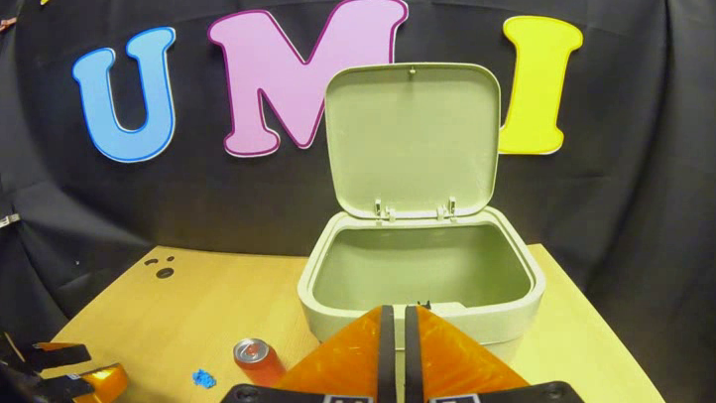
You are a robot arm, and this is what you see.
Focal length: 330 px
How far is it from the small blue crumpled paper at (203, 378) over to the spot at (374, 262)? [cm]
40.1
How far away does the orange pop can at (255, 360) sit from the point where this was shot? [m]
0.361
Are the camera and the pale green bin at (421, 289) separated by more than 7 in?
Yes
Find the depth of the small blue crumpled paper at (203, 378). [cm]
42.7
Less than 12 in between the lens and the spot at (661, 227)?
No
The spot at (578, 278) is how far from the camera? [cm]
69.6
